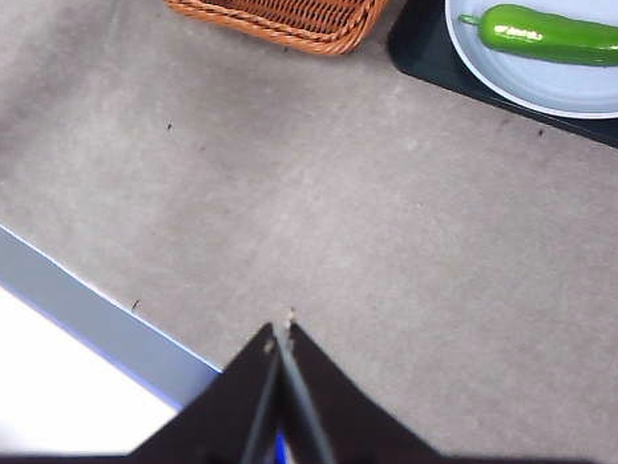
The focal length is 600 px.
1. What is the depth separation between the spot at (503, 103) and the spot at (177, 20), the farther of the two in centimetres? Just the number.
12.7
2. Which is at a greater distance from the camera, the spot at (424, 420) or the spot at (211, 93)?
spot at (211, 93)
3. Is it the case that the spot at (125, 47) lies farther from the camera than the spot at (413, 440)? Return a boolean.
True
